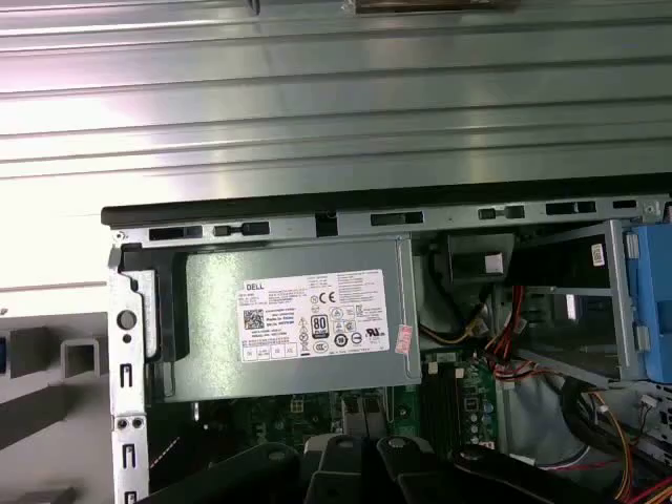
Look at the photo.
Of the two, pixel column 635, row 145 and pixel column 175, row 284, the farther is pixel column 635, row 145.
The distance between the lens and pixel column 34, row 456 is 354 mm.
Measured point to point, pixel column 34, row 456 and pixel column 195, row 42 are 397 mm apart.
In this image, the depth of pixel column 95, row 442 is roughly 358 mm.
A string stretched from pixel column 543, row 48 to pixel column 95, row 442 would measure 549 mm.
